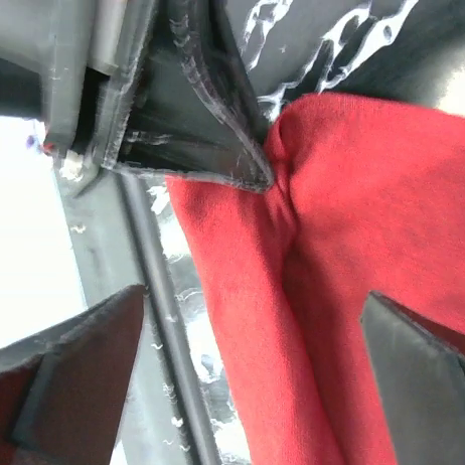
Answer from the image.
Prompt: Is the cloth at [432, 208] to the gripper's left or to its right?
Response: Confirmed: right.

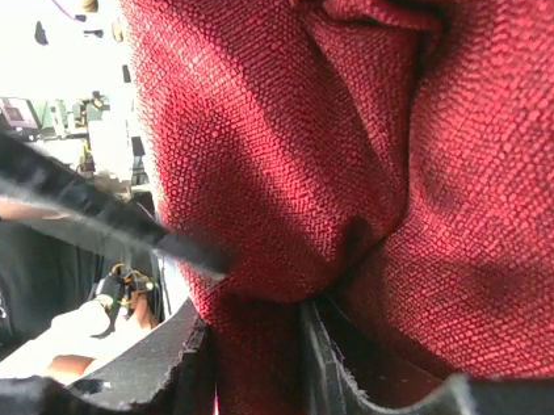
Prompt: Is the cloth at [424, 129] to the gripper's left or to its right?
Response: Confirmed: right.

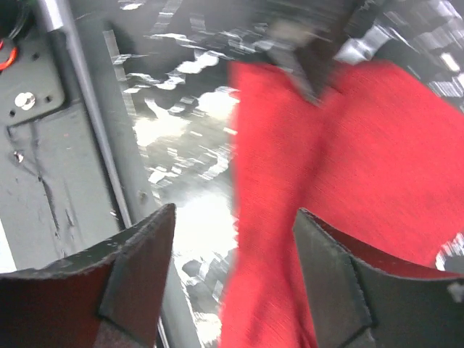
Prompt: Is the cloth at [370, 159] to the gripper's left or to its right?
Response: Confirmed: right.

